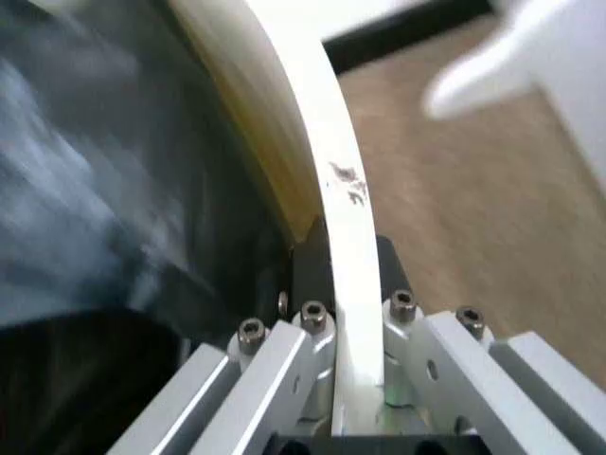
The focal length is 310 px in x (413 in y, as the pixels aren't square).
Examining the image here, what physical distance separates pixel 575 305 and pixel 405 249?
0.180 meters

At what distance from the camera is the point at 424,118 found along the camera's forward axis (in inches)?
17.63

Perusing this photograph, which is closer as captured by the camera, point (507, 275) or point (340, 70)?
point (507, 275)

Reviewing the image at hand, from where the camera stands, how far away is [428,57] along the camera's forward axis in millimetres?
481

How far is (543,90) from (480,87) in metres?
0.074

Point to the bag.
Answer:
(85, 190)

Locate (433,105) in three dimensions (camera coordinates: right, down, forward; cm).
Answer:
(19.8, -13.7, 45.2)

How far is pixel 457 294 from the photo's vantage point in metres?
0.359

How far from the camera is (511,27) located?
0.395 m

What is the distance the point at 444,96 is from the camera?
453 millimetres

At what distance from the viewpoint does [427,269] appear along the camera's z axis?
1.237 ft

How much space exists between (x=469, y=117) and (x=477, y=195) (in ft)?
0.319

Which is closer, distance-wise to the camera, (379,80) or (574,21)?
(574,21)

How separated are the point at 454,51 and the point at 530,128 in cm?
14.2

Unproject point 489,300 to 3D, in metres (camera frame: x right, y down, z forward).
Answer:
(0.218, 0.061, 0.350)

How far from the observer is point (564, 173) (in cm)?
37.6

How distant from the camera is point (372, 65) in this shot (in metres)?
0.498
